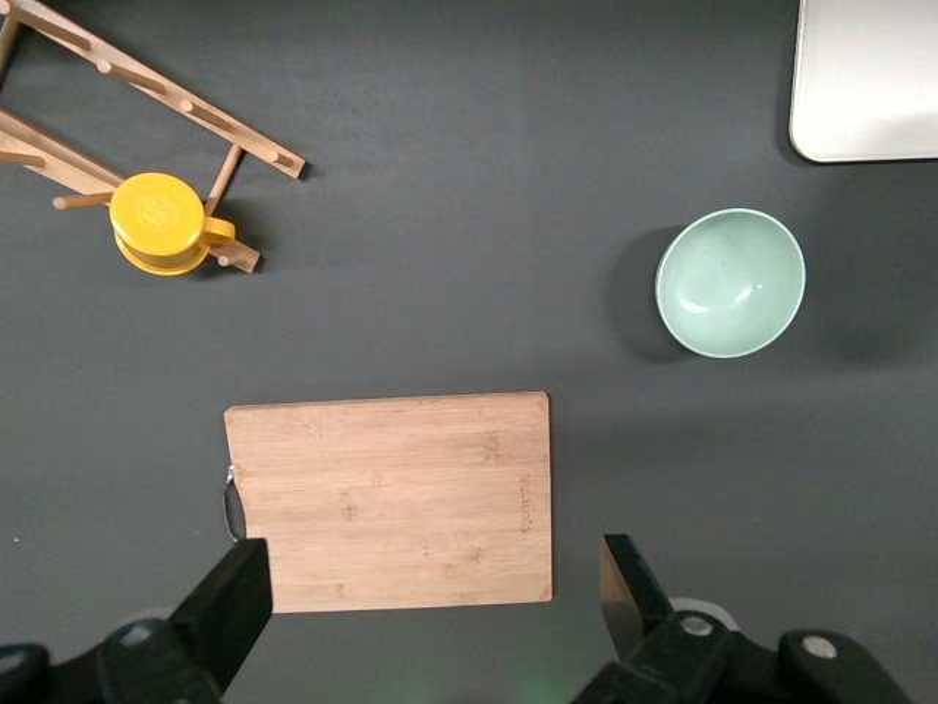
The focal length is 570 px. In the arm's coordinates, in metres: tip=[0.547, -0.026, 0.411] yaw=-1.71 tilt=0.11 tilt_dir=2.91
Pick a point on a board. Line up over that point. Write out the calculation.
Board: at (394, 500)
Going straight down, the gripper lands at: (467, 339)
Error right in the image: about -0.080 m
Error up in the image: about -0.168 m
Image right, in the arm's axes = (cos(yaw), sin(yaw)) = (cos(-1.71), sin(-1.71)) = (-0.139, -0.990)
Image up, in the arm's axes = (-sin(yaw), cos(yaw)) = (0.990, -0.139)
Move = error right * image right + error up * image up = -0.080 * (-0.139, -0.990) + (-0.168) * (0.990, -0.139) = (-0.155, 0.103) m
New position = tip + move = (0.547, -0.026) + (-0.155, 0.103) = (0.392, 0.077) m
Distance to move = sqrt((-0.155)^2 + 0.103^2) = 0.186 m
Lined up before moving (within 0.02 m)? 0.186 >= 0.02, so no
